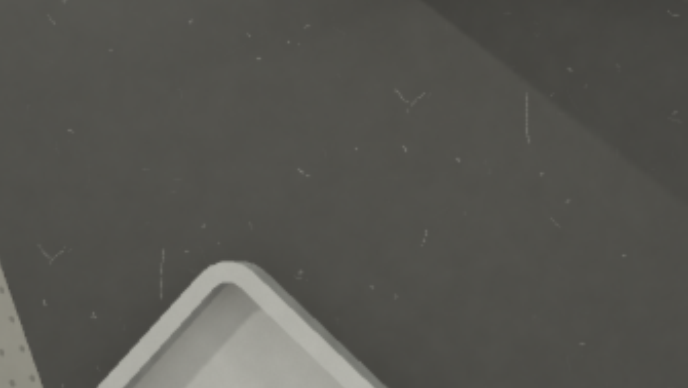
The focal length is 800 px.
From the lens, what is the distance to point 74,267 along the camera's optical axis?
353 millimetres

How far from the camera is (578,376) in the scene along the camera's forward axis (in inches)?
11.94

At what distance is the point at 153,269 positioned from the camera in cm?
34.6

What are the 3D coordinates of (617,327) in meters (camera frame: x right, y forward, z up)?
(0.106, 0.301, -0.052)

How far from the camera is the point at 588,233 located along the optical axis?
30.7cm

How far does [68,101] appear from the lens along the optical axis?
0.36 meters

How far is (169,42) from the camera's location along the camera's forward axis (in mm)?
353

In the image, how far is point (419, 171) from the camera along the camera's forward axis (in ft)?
1.06

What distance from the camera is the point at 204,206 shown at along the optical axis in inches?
13.50

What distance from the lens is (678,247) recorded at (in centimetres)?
29.8
